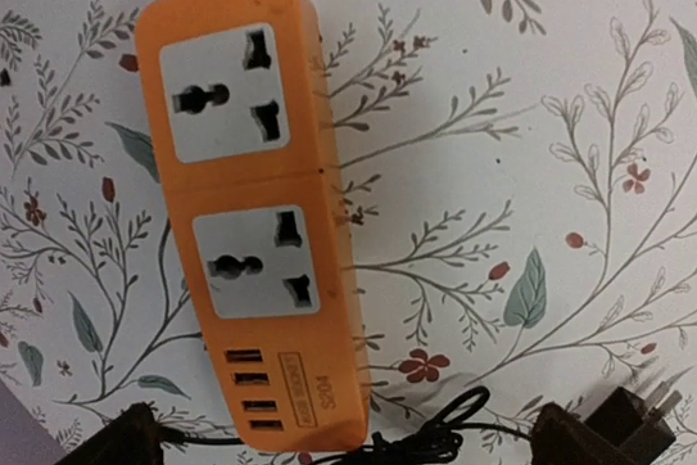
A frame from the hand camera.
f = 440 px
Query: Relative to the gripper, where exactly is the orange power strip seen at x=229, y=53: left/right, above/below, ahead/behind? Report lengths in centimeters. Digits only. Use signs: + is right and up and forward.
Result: -3.1, 7.9, 5.3
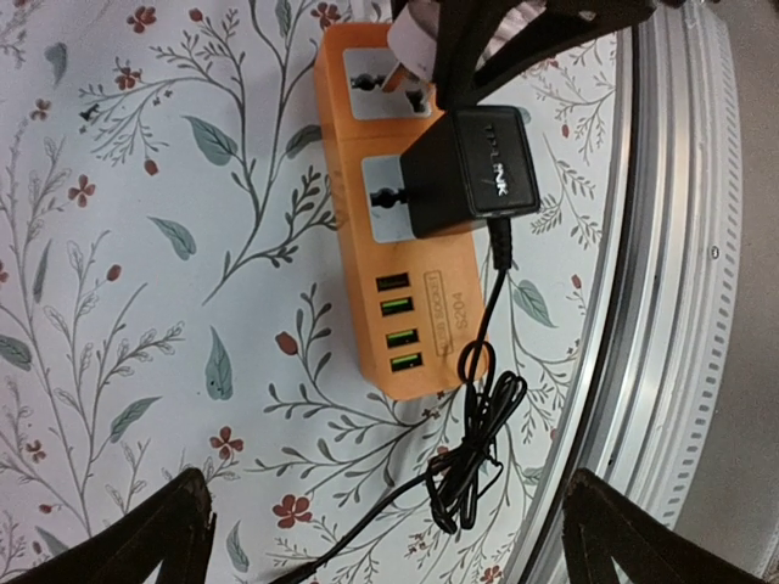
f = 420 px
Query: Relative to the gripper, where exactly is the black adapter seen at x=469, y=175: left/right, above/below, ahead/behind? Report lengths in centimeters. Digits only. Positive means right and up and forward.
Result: 2.3, 6.8, 5.2
